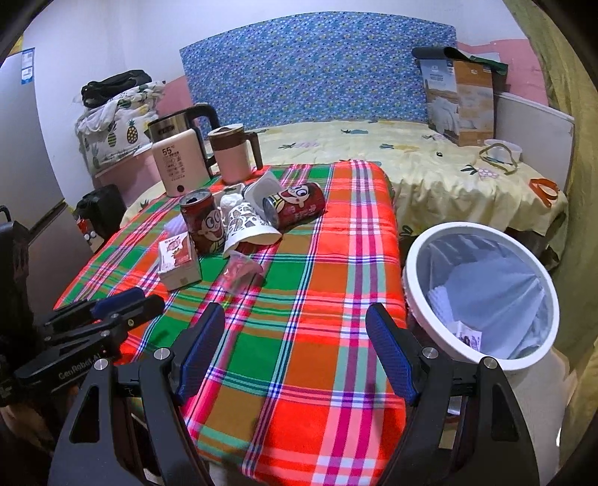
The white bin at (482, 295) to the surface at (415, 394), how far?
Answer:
around 34.6cm
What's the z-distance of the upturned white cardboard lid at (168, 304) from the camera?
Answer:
not in this picture
